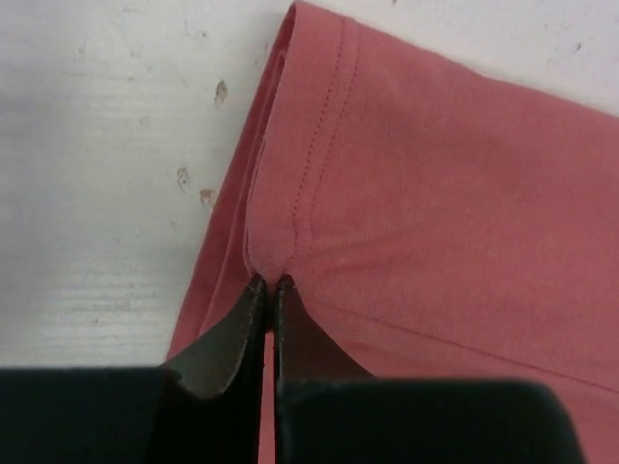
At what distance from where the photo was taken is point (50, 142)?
158 mm

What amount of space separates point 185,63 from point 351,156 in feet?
0.214

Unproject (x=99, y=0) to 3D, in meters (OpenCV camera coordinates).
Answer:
(-0.069, -0.076, 0.151)

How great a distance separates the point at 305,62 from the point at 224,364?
105 millimetres

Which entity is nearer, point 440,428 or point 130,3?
point 440,428

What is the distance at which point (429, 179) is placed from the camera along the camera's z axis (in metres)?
0.167

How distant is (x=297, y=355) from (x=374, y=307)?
3.52 inches

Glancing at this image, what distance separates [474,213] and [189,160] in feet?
0.341

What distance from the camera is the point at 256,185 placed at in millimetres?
153

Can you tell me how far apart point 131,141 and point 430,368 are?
0.140m

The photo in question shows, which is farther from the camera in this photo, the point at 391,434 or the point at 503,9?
the point at 503,9

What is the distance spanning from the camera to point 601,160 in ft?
0.585

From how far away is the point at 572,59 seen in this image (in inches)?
7.16

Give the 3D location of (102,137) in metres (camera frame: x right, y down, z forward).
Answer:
(-0.072, -0.033, 0.160)

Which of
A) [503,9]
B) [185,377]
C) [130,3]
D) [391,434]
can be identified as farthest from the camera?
[503,9]

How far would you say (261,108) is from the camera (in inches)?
6.49

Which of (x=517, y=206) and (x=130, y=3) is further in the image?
(x=517, y=206)

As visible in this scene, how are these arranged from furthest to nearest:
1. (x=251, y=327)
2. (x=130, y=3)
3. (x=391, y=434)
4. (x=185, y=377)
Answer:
(x=130, y=3) > (x=251, y=327) > (x=185, y=377) > (x=391, y=434)

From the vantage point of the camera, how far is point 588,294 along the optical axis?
0.186 m

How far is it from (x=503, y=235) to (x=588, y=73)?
7.3 cm

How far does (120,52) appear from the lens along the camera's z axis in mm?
156

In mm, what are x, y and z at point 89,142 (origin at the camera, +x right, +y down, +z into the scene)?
(-76, -31, 160)

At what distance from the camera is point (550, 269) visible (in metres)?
0.181
